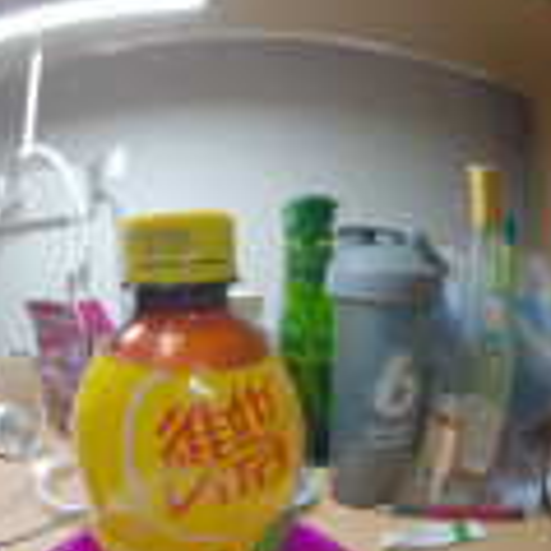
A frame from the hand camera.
Could you estimate how far point <423, 298> is from the camera? [millimetres]
=> 270 millimetres
Could you estimate how far point <169, 465> is from the camera? [millimetres]
=> 73 millimetres
Could you estimate how far point <493, 391> is from the camera? [millimetres]
=> 275 millimetres
Could you estimate how far point <289, 99> is from the camera? [millimetres]
=> 543 millimetres
Could you estimate how far point <155, 456> is from the camera? [millimetres]
=> 73 millimetres
Could you estimate how far point <99, 525> is from the camera? [millimetres]
=> 79 millimetres
How far away from the viewer does point <71, 381> sit? [millimetres]
=> 347 millimetres
